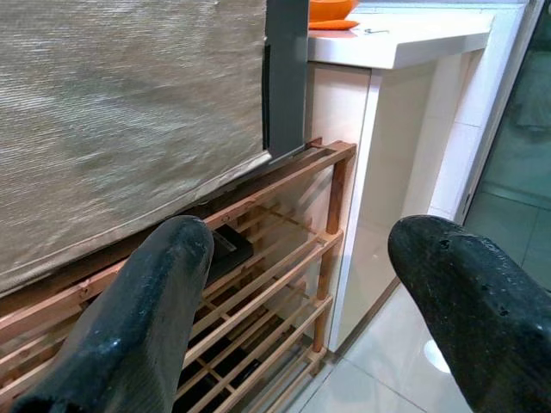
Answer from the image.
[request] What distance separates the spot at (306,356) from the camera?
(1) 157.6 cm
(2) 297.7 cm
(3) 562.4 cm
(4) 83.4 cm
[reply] 4
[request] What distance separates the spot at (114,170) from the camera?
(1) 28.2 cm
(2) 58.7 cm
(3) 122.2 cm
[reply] 1
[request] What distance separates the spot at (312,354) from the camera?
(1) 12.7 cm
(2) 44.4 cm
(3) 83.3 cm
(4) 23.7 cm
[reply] 3
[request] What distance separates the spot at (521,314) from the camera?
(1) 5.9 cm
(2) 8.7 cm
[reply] 1
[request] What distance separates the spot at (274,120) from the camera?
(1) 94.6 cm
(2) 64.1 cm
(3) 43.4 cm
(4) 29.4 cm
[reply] 3
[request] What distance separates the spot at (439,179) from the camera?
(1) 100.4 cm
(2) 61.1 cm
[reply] 1
